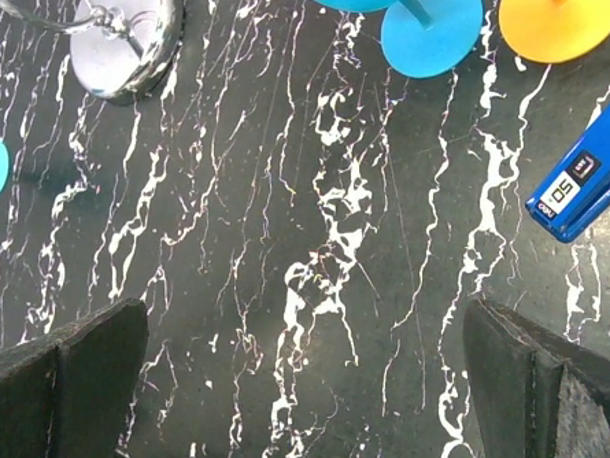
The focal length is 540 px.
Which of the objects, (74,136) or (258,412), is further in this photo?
(74,136)

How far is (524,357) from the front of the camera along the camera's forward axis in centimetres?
10.2

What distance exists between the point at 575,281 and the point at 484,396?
0.21 meters

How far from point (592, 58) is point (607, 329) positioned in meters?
0.16

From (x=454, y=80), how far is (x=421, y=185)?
0.07 m

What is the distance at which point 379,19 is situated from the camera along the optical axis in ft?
1.31

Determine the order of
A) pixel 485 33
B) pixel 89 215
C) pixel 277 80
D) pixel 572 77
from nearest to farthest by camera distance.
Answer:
1. pixel 572 77
2. pixel 485 33
3. pixel 277 80
4. pixel 89 215

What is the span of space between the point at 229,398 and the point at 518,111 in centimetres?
30.6

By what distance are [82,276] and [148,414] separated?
0.16 meters

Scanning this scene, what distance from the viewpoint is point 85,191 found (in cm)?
57.0

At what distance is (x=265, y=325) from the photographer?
425 mm

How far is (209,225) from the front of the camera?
469 millimetres

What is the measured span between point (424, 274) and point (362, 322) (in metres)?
0.06

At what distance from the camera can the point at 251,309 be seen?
435mm

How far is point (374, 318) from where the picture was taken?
37.4cm

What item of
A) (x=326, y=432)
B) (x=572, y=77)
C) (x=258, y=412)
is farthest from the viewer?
(x=258, y=412)

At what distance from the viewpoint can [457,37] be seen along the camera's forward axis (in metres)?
0.36

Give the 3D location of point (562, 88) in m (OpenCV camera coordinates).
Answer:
(0.158, -0.086, 0.323)

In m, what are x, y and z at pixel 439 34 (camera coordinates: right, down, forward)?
(0.092, -0.133, 0.369)

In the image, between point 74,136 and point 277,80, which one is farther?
point 74,136

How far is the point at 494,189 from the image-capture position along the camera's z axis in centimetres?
33.9

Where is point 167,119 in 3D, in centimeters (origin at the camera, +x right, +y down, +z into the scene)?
(-12.7, -10.1, 51.4)

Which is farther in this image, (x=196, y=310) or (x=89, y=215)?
(x=89, y=215)
